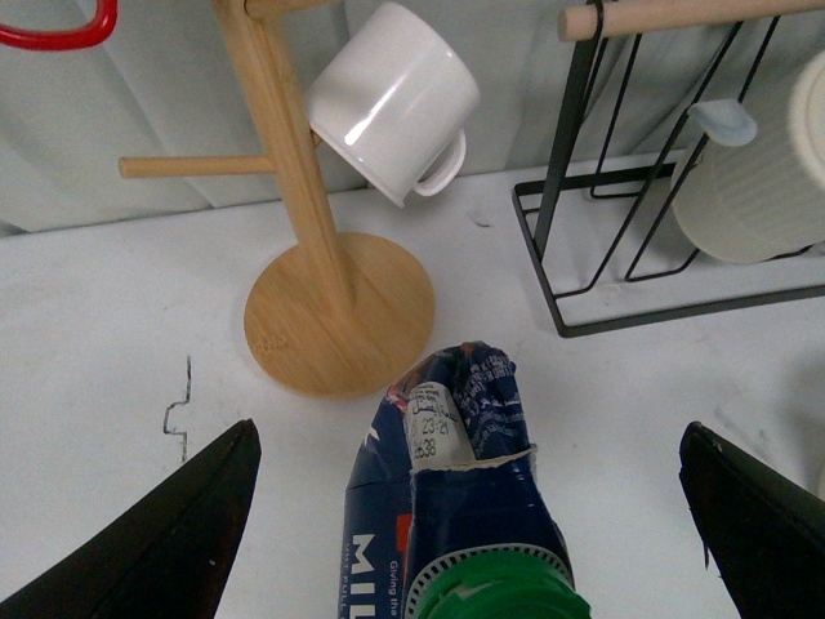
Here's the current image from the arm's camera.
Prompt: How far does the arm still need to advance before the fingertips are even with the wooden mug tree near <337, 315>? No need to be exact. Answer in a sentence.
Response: Measured along the approach axis, the fingertips are short of the wooden mug tree near <337, 315> by 205 mm.

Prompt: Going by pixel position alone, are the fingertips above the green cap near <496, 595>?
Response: Yes.

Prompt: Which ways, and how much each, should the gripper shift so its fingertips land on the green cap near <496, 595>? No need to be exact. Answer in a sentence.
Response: For the jaws to reach the green cap near <496, 595>, they need to travel 3 mm right, 2 mm down and 34 mm back.

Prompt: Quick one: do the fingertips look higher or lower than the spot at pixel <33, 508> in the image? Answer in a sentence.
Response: In the image, the fingertips appear higher than the spot at pixel <33, 508>.

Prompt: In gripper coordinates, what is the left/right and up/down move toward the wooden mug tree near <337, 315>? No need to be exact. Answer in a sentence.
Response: The alignment correction needed for the wooden mug tree near <337, 315> in the tool frame is 56 mm left and 92 mm down.

